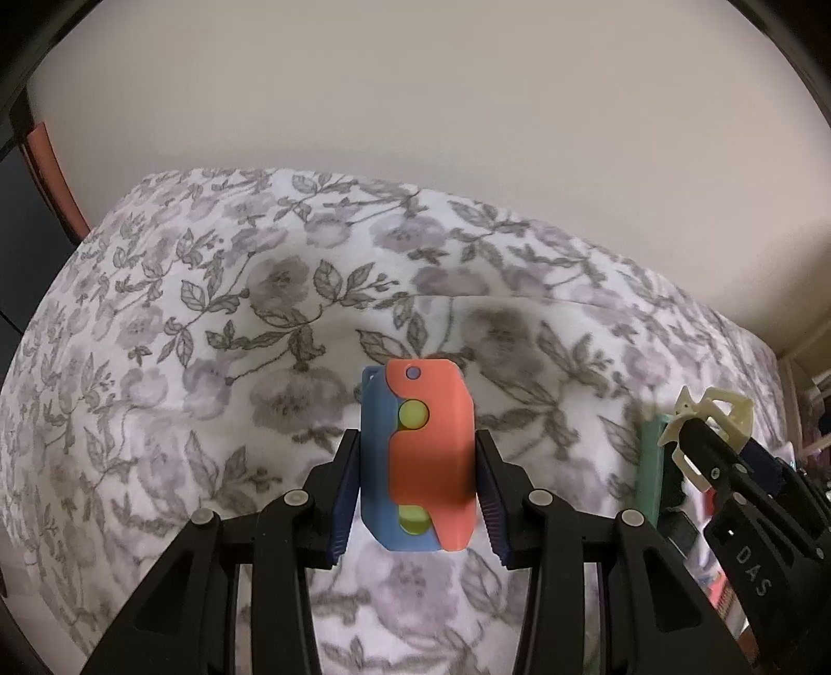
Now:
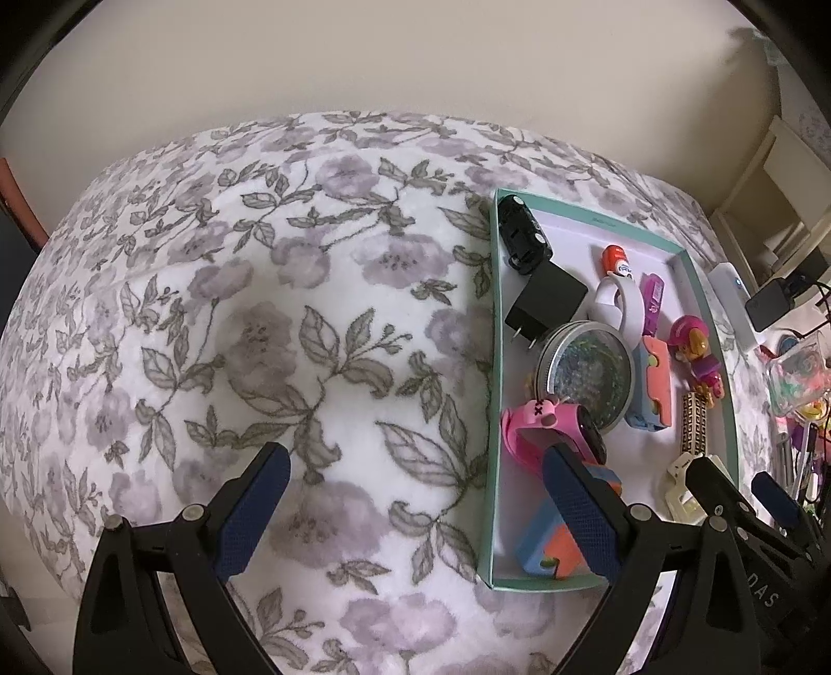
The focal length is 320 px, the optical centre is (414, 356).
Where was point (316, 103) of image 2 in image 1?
[438, 178]
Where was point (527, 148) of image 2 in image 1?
[665, 309]
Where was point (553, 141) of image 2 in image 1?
[682, 293]
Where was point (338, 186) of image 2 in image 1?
[494, 359]
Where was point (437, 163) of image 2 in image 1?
[596, 337]
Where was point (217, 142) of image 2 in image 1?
[303, 197]
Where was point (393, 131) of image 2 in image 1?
[542, 261]
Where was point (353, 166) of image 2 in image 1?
[510, 327]
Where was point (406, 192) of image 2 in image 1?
[571, 388]
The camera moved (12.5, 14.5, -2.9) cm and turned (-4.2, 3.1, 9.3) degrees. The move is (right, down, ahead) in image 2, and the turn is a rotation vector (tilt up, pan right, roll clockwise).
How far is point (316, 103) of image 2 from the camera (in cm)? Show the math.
Match in image 1: (438, 178)
Lens distortion: too large to triangulate
Depth by eye ~ 35.8 cm
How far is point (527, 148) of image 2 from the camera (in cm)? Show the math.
Match in image 1: (665, 309)
Lens distortion: too large to triangulate
Depth by eye ~ 33.2 cm
